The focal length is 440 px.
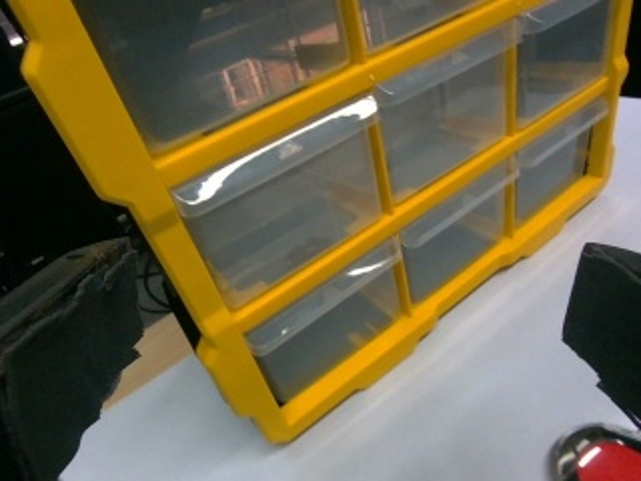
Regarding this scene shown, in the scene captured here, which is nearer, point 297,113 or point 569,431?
point 297,113

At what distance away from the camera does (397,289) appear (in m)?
0.317

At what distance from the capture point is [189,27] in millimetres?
176

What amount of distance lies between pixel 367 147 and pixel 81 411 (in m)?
0.209

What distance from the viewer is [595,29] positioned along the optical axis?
333 mm

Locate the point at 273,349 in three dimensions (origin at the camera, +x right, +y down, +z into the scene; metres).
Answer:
(-0.029, 0.067, 0.267)

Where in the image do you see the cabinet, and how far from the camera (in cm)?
[367,189], 26.3 cm

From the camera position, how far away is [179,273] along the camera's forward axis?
0.203 meters

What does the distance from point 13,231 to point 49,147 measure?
1.084 ft

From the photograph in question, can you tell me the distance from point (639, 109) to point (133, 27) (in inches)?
23.72

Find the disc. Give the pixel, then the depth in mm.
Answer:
(609, 459), 241 mm

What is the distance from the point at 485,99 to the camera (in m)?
0.294

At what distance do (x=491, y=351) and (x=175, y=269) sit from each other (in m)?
0.238

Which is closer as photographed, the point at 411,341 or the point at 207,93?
the point at 207,93

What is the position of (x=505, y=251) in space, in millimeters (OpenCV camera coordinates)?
(155, 9, 367)

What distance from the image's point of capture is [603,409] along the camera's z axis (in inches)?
10.66

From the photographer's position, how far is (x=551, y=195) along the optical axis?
0.397 meters

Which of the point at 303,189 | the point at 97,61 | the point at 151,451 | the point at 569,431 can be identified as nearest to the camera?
the point at 97,61

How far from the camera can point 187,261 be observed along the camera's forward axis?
0.668 feet
